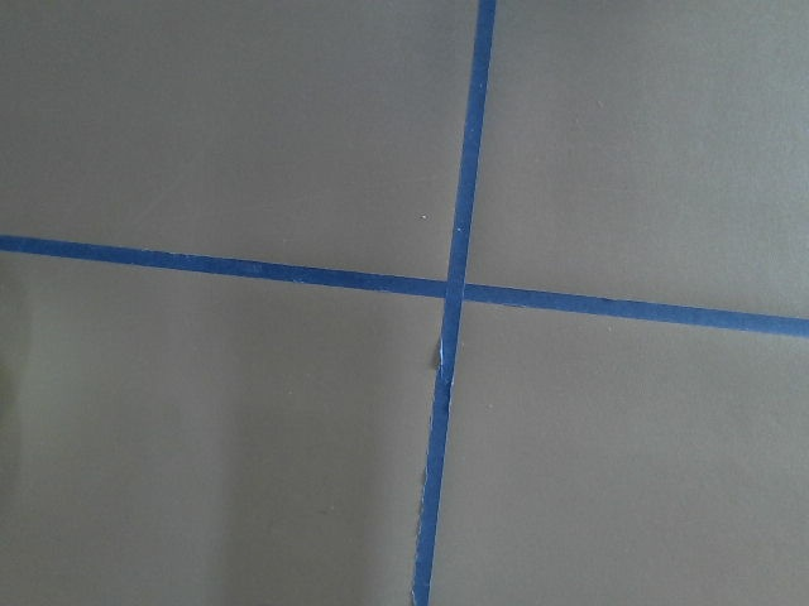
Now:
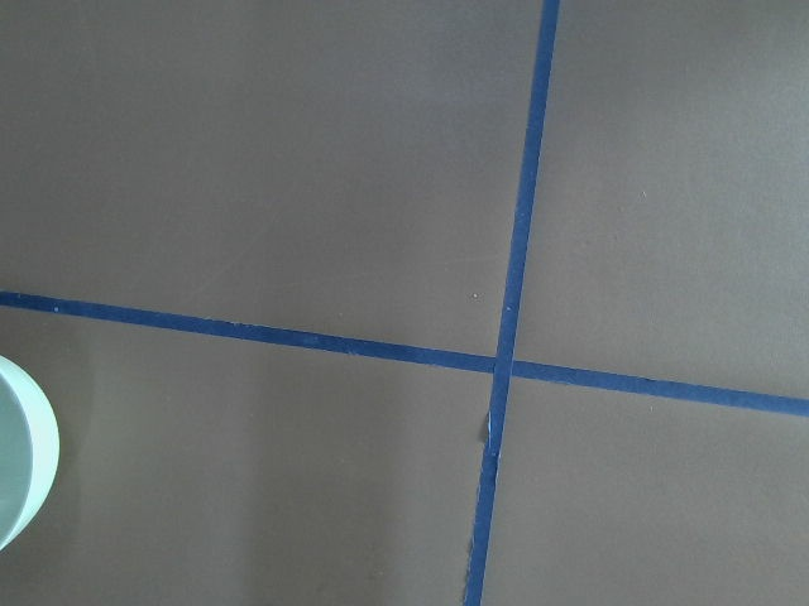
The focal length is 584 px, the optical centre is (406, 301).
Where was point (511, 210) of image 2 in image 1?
[460, 125]
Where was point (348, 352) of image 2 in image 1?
[293, 281]
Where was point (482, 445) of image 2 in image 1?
[434, 372]
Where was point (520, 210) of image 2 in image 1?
[469, 125]
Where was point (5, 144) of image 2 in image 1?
out of view
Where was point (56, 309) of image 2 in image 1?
out of view
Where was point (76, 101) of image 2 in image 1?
[1, 25]
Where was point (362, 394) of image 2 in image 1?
[308, 324]
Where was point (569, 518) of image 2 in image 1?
[526, 445]
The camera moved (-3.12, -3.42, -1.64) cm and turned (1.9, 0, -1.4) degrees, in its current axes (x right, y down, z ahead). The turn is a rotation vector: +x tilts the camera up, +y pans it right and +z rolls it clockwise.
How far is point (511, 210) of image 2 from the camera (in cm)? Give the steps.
Same point in image 1: (460, 125)
Lens distortion: small
Without the rotation = (460, 125) rotated by (-1.9, 0, 1.4) degrees = (464, 147)
Parallax in y = 147 − 210 = -63 px
Pixels from centre = 147 − 301 = -154 px
Depth = (focal length × move down − pixels from centre × move ahead) ÷ parallax = (584 × (-3.42) − (-154) × (-1.64)) ÷ (-63) = (-1997.28 − 252.56) ÷ (-63) = -2249.84 ÷ (-63) = 35.7 cm
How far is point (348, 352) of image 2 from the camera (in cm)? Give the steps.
Same point in image 1: (293, 281)
Lens distortion: small
Without the rotation = (293, 281) rotated by (-1.9, 0, 1.4) degrees = (293, 298)
Parallax in x = 293 − 348 = -55 px
Pixels from centre = 293 − 406 = -113 px
Depth = (focal length × move right − pixels from centre × move ahead) ÷ parallax = (584 × (-3.12) − (-113) × (-1.64)) ÷ (-55) = (-1822.08 − 185.32) ÷ (-55) = -2007.4 ÷ (-55) = 36.5 cm
